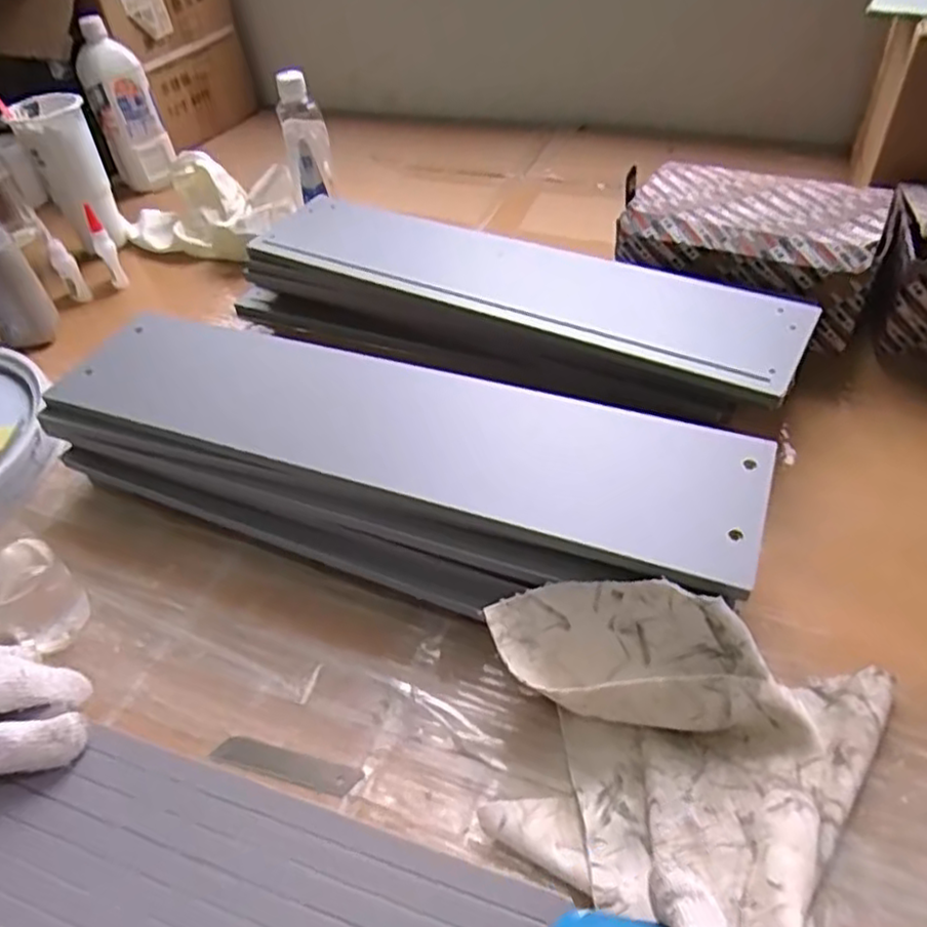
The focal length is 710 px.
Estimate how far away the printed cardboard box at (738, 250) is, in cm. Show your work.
Opposite edges: (615, 228), (875, 274)
Actual size: about 27.1 cm
Apparent size = sqrt((875 - 615)^2 + (274 - 228)^2) = 264 px
Depth = focal length * actual size / apparent size = 710 * 27.1 / 264 = 72.9 cm
